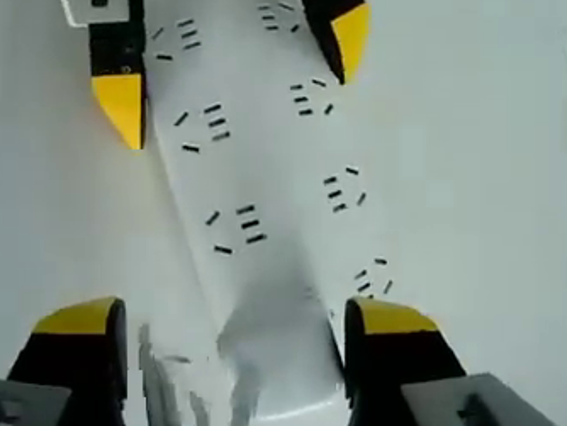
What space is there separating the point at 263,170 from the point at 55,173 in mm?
105

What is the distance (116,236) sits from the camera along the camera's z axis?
16.1cm

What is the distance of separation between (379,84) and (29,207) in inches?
8.22

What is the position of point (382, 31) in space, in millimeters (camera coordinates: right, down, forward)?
(68, -114, 206)

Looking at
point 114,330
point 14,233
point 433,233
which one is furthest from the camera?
point 433,233

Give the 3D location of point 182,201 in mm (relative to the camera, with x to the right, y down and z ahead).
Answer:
(-45, -5, 156)

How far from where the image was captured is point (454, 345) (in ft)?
0.687

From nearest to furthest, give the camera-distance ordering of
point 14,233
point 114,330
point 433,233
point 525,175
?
point 114,330
point 14,233
point 433,233
point 525,175

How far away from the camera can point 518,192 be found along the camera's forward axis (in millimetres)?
230

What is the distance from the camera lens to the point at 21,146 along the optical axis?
14.8cm

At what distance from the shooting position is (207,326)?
0.171 metres

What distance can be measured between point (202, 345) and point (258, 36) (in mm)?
155

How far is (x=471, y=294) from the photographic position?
214 millimetres

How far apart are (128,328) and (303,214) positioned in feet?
0.335

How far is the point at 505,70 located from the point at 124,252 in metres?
0.299

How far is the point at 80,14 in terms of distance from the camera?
0.092 meters

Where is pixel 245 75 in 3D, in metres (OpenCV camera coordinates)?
(-0.017, -0.062, 0.154)

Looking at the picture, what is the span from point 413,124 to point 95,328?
19.7 centimetres

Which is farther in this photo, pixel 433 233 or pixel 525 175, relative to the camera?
pixel 525 175

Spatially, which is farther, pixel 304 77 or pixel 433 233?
pixel 433 233

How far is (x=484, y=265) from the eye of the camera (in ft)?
0.714

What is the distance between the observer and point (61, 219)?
154 mm
